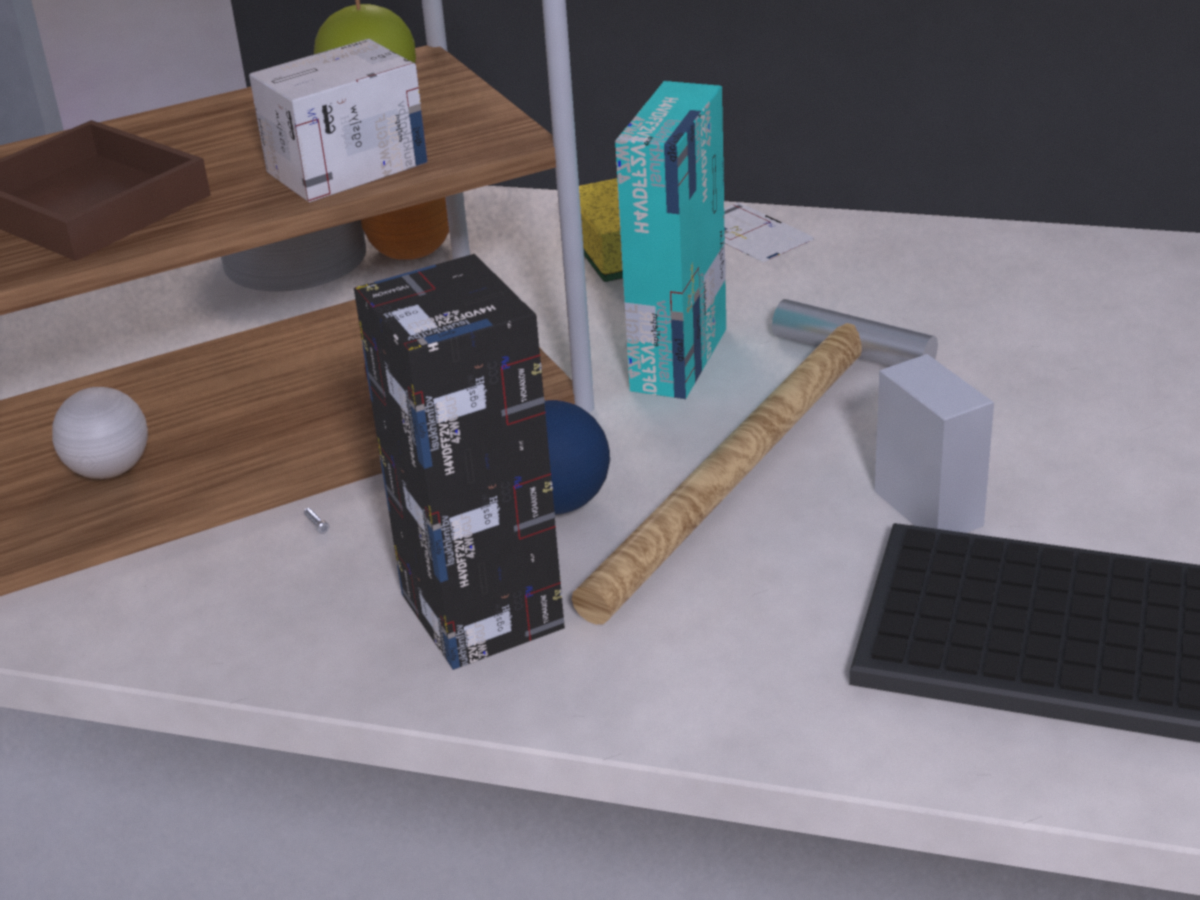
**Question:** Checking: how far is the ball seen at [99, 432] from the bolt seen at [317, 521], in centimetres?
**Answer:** 14.2 cm

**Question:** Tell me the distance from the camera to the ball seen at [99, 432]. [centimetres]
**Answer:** 103.9 cm

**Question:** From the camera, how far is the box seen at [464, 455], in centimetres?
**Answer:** 85.9 cm

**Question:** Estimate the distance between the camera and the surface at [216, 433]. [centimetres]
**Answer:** 111.1 cm

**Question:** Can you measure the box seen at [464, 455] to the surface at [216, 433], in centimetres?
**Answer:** 31.0 cm

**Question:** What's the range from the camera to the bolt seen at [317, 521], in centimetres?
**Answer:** 103.6 cm

